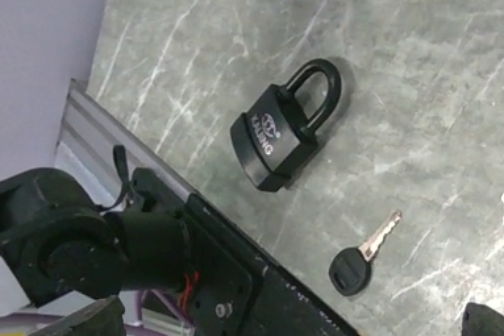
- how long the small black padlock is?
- around 8.8 cm
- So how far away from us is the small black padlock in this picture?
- around 36.7 cm
